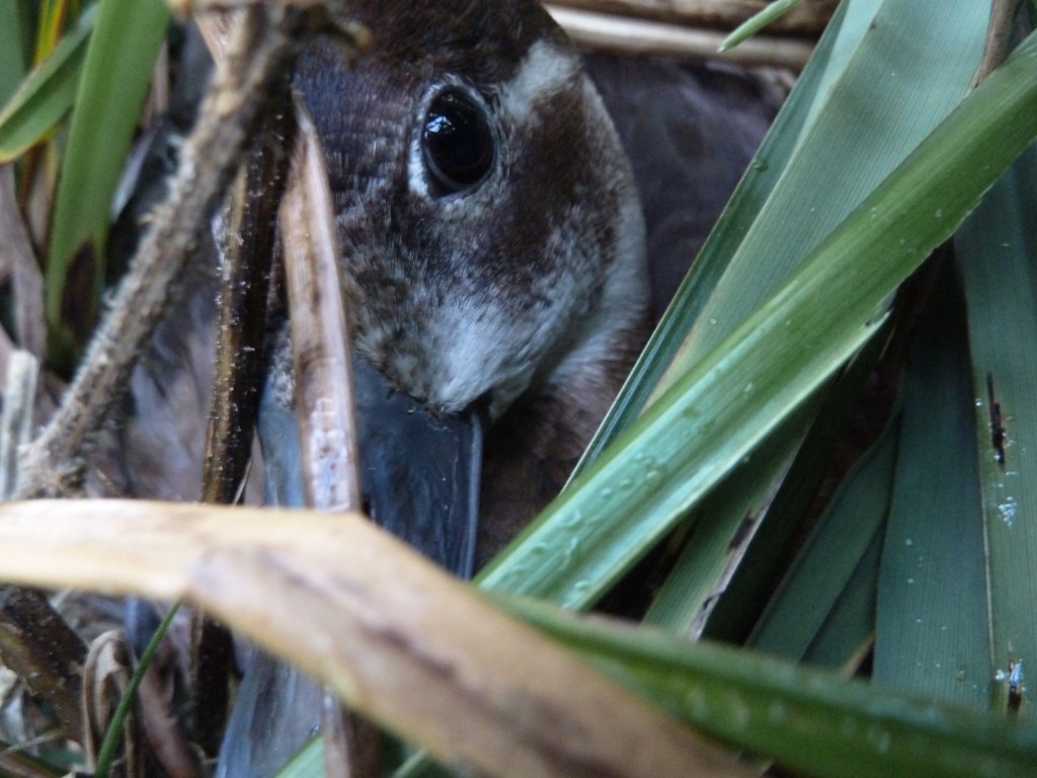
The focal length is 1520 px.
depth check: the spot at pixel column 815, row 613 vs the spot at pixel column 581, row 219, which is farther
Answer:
The spot at pixel column 581, row 219
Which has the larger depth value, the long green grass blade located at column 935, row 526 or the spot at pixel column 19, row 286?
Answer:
The spot at pixel column 19, row 286
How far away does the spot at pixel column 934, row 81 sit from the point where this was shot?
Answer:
159 mm
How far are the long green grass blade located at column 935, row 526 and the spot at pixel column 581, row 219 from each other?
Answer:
65 mm
